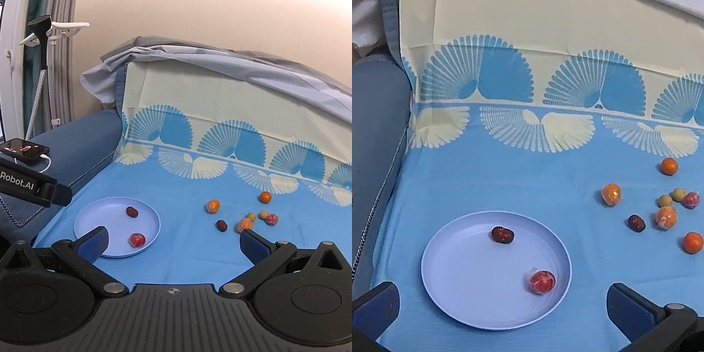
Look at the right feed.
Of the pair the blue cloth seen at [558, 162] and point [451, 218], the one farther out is the blue cloth seen at [558, 162].
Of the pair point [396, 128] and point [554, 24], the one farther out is point [554, 24].
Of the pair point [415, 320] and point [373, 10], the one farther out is point [373, 10].
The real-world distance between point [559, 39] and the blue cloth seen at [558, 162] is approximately 309 millimetres.
